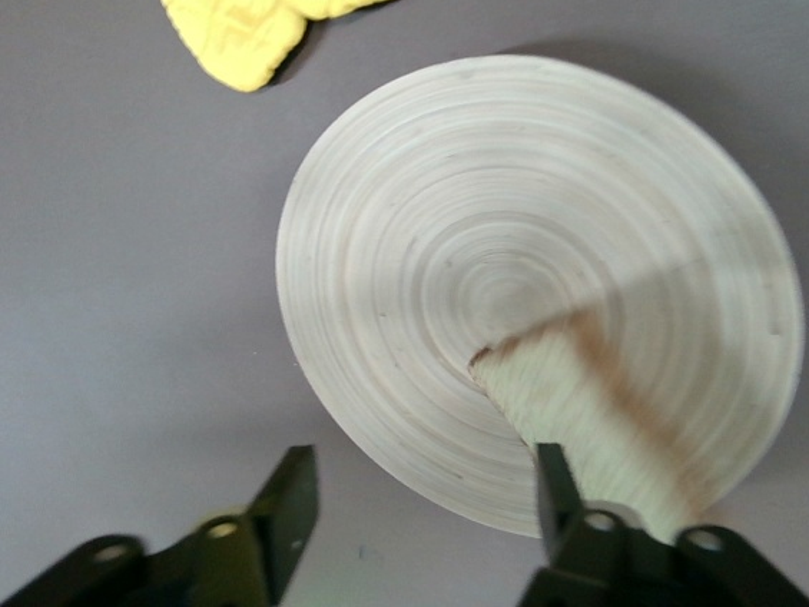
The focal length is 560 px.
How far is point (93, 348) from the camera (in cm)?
53.4
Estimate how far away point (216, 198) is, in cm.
41.1
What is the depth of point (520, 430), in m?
0.310
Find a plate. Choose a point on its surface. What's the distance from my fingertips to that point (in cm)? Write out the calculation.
Where the fingertips would meet: pixel (425, 467), depth ≈ 16.4 cm
Plate: pixel (494, 195), depth ≈ 31.0 cm
Ahead = object depth - fingertip depth = 31.0 - 16.4 = 14.6 cm
Right of the fingertips ≈ 2.9 cm
Down from the fingertips ≈ -9.9 cm
Straight-line distance = sqrt(ahead^2 + right^2 + down^2) = sqrt(14.6^2 + 2.9^2 + (-9.9)^2) = 17.9 cm
